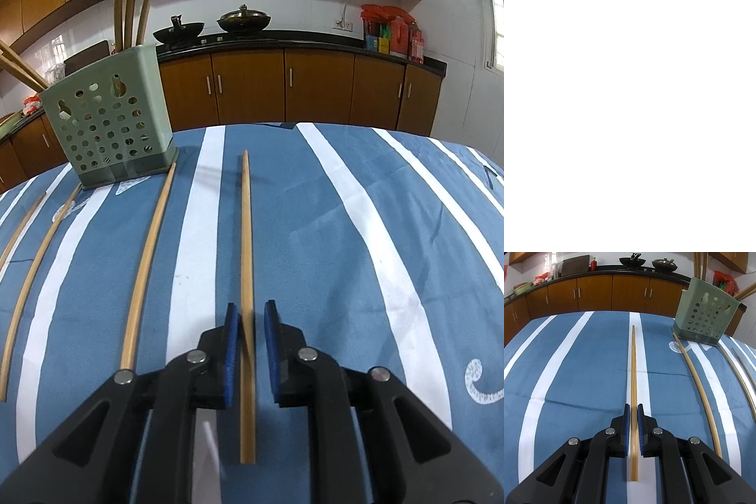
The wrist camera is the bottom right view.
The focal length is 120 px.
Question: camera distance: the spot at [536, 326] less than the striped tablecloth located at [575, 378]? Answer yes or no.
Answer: no

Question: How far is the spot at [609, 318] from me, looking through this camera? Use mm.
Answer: 275mm

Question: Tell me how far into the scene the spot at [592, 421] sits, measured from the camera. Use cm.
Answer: 11.9cm

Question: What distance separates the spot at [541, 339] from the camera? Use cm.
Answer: 21.1cm

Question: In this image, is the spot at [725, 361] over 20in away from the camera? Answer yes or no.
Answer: no

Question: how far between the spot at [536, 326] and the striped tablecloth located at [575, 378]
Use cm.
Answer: 28.0cm

